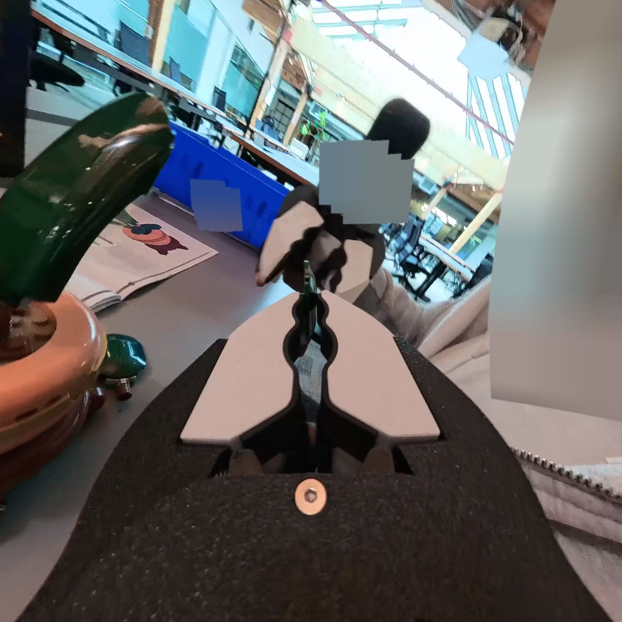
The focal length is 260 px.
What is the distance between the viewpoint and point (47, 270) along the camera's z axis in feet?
0.284

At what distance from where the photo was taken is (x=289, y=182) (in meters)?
1.802

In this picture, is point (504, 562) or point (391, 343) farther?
point (391, 343)

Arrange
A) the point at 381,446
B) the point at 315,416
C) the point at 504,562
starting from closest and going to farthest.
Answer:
the point at 504,562 < the point at 381,446 < the point at 315,416

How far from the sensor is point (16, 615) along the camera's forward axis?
9.4 centimetres

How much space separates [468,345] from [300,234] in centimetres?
20.2

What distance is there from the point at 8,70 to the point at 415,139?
1.233 feet

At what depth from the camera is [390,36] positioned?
175.53 inches

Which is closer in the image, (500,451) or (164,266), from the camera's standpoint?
(500,451)

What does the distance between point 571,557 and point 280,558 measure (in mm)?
148

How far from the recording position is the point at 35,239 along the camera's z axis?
84 mm

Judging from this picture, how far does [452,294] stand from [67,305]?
501.2 centimetres

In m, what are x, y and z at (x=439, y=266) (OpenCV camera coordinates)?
(1.915, -0.654, 3.940)

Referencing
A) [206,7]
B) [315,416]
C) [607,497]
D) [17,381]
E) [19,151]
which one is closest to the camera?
[17,381]

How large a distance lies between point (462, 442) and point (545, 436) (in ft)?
0.504

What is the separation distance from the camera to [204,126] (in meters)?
4.143

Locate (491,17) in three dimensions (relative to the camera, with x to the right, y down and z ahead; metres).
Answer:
(1.786, -2.890, 2.634)

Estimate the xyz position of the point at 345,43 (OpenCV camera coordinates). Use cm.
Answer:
(63.7, -482.7, 483.6)

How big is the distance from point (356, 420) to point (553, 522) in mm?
134

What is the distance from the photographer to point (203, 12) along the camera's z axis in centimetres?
473.8

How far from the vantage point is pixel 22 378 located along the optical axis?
8.9 cm

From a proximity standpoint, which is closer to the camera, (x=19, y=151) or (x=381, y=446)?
(x=381, y=446)

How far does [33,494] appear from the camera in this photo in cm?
11.9
